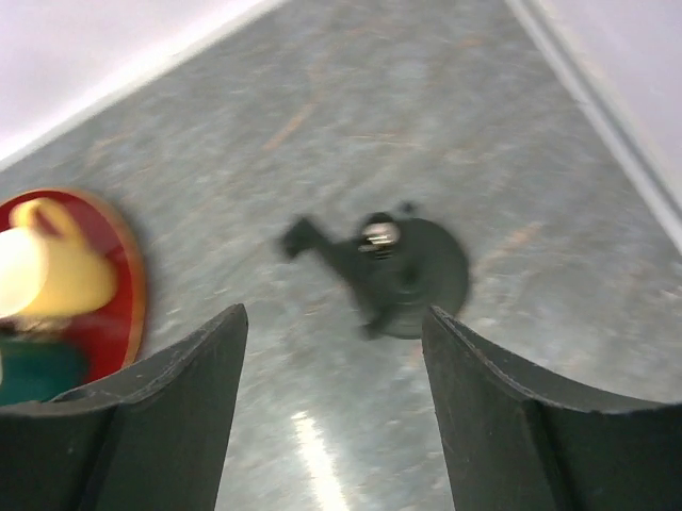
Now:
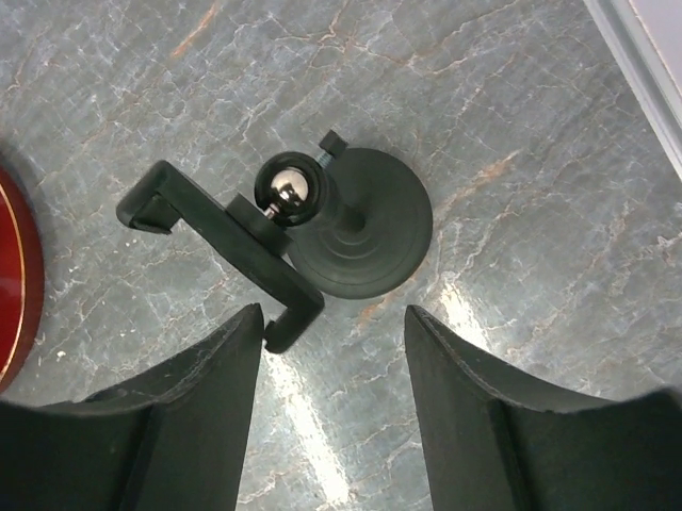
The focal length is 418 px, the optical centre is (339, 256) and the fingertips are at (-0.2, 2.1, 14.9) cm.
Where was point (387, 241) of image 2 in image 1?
[433, 290]
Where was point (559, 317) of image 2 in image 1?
[584, 358]
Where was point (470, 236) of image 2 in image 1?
[502, 289]
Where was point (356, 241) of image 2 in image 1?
[409, 290]
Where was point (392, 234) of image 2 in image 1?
[437, 285]
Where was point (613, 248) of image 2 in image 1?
[625, 300]
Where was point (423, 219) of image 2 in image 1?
[462, 274]
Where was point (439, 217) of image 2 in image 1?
[474, 274]
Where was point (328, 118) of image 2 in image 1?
[387, 195]
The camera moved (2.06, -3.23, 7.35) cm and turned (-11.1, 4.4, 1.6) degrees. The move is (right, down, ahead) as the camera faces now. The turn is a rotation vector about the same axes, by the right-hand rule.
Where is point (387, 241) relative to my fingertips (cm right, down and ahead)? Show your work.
Same point in image 1: (433, 290)
Lens distortion: small
Corrected for the turn = (433, 290) rotated by (11.1, -4.4, -1.6) degrees = (400, 207)
Parallax in y = 207 − 241 = -34 px
Pixels from centre = 207 − 256 = -49 px
Depth = (focal length × move down − pixels from centre × move ahead) / parallax = (418 × (-3.23) − (-49) × 7.35) / (-34) = (-1350.14 − (-360.15)) / (-34) = -989.99 / (-34) = 29.1 cm
Right of the camera = (x − centre x) × depth / focal length = (387 − 339) × 29.1 / 418 = 3.3 cm
Down from the camera = (y − centre y) × depth / focal length = (241 − 256) × 29.1 / 418 = -1.0 cm
Offset = (right, down, depth) − fingertips = (3.3, -1.0, 29.1) − (-0.2, 2.1, 14.9) = (3.5, -3.1, 14.2) cm
Would the fingertips close on that exact spot? no
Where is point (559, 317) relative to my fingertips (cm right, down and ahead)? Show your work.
Same point in image 1: (584, 358)
Lens distortion: small
Corrected for the turn = (584, 358) rotated by (11.1, -4.4, -1.6) degrees = (539, 267)
Parallax in y = 267 − 317 = -50 px
Pixels from centre = 267 − 256 = 11 px
Depth = (focal length × move down − pixels from centre × move ahead) / parallax = (418 × (-3.23) − 11 × 7.35) / (-50) = (-1350.14 − 80.85) / (-50) = -1430.99 / (-50) = 28.6 cm
Right of the camera ≈ 15.3 cm
Down from the camera ≈ 4.2 cm
Offset = (right, down, depth) − fingertips = (15.3, 4.2, 28.6) − (-0.2, 2.1, 14.9) = (15.5, 2.1, 13.7) cm
Would the fingertips close on that exact spot? no
